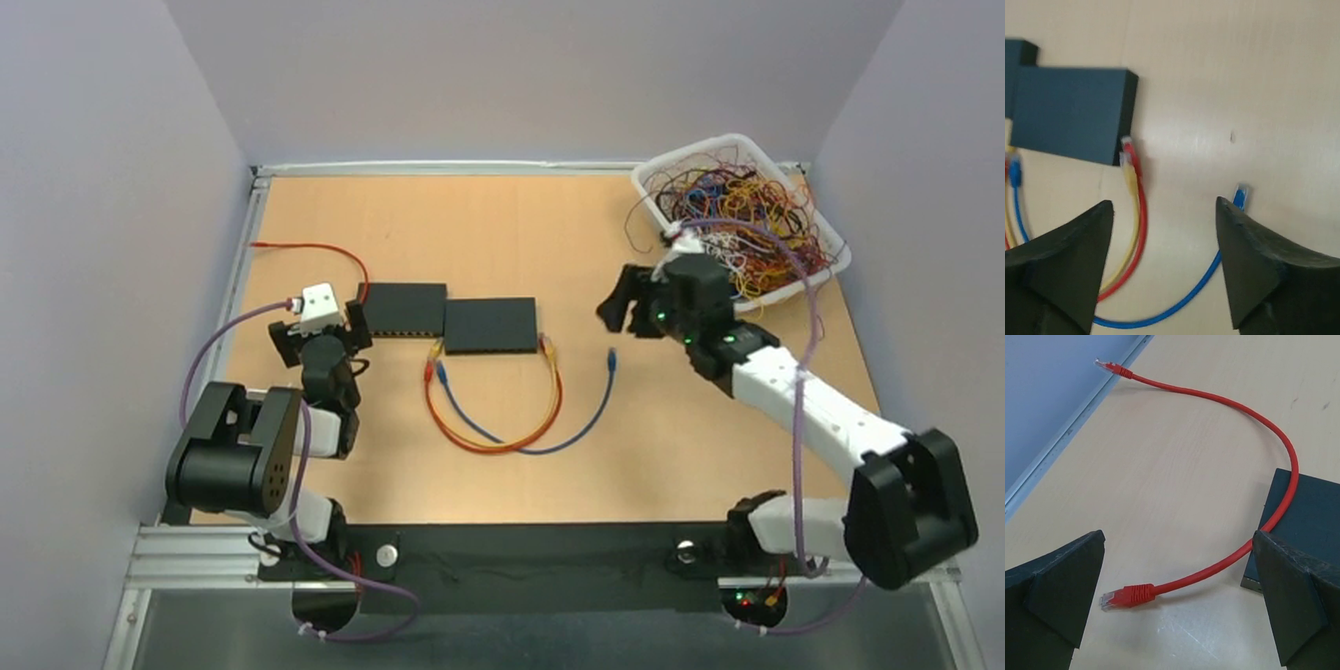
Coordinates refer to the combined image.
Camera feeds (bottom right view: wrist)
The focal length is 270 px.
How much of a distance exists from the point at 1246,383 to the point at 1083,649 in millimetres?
321

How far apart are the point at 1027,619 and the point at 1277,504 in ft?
0.598

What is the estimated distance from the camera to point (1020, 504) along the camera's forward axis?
268 mm

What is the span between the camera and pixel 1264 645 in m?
0.175

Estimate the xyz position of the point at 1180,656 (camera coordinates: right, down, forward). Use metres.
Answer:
(0.005, 0.103, 0.179)

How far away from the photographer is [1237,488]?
247mm

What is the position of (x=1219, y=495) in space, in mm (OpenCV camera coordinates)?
(43, -7, 246)

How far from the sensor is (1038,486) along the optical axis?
278 mm

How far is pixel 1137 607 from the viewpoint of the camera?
20.1cm

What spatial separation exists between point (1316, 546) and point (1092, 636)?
0.170 m

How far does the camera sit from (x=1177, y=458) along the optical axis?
27.6 cm

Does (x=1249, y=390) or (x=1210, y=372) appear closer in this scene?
(x=1249, y=390)

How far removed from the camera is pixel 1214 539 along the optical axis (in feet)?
0.731

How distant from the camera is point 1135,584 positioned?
21.1 cm

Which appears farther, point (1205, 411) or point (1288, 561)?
point (1205, 411)

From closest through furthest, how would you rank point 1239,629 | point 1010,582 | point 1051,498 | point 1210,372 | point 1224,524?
point 1010,582, point 1239,629, point 1224,524, point 1051,498, point 1210,372

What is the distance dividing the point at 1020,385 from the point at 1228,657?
321 millimetres
